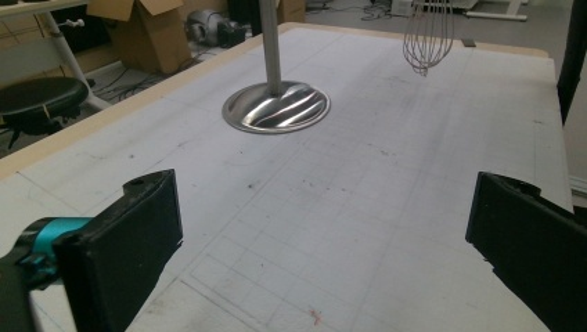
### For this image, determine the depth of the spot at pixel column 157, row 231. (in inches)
3.1 inches

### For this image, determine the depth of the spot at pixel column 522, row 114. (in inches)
14.6 inches

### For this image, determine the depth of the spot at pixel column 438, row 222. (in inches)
9.8 inches

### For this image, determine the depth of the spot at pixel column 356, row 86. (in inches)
17.8 inches

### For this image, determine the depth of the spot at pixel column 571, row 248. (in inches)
2.4 inches

